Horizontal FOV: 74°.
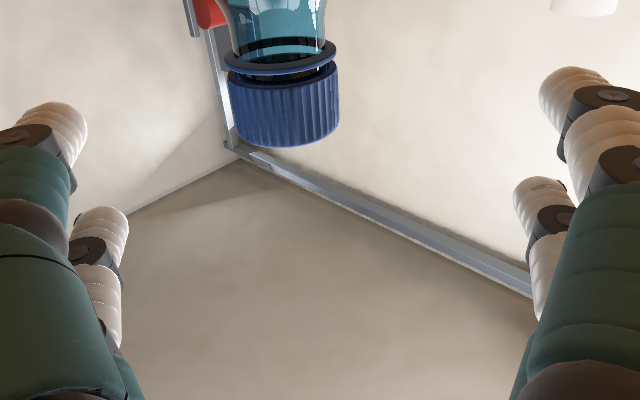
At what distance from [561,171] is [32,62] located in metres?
2.164

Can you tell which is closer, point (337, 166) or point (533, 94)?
point (533, 94)

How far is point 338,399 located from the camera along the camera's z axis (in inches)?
57.31

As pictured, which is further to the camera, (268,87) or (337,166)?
(337,166)

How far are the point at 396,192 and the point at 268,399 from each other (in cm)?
105.8

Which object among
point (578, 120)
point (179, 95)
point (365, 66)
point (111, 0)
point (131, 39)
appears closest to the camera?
point (578, 120)

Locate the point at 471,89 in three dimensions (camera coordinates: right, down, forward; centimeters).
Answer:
(54.1, -39.4, 151.2)

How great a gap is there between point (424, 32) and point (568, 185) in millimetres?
731

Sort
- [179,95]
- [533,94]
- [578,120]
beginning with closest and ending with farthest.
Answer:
1. [578,120]
2. [533,94]
3. [179,95]

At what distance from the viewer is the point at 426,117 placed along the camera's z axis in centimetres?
169.9

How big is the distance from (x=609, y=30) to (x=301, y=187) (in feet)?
5.597

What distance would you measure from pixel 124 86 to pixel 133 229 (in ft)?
2.486

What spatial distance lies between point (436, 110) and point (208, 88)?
145.5 centimetres

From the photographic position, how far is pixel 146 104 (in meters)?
2.283

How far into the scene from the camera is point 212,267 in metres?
2.032

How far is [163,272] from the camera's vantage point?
202.6 cm

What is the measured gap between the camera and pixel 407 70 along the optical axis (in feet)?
5.443

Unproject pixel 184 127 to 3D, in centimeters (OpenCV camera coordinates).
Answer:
(-80.1, -42.8, 250.3)

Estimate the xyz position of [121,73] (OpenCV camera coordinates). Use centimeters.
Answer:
(-99.9, -63.6, 213.1)

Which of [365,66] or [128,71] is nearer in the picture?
[365,66]

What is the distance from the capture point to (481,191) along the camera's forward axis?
168.1 centimetres

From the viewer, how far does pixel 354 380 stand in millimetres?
1509

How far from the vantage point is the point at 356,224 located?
7.312 ft
